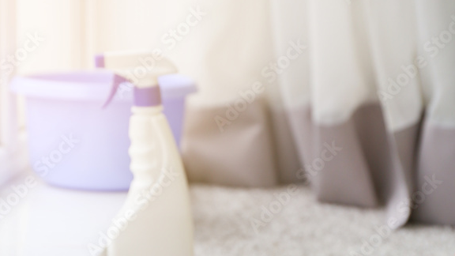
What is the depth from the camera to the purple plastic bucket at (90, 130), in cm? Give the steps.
Edge pixels: (13, 89), (195, 89)
Real span across the line of sight ≈ 32.7 cm
Span in pixels = 195 - 13 = 182 px
Focal length ≈ 720 px
Distance = focal length · real span / span in pixels = 720 · 32.7 / 182 = 129.4 cm
